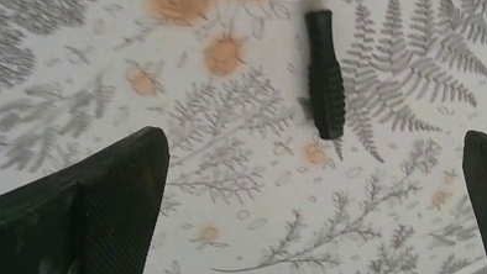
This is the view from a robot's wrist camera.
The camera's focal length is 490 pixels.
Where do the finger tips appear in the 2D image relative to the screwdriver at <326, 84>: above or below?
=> Below
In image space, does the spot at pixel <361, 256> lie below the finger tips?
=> Yes
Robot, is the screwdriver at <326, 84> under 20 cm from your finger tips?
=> Yes
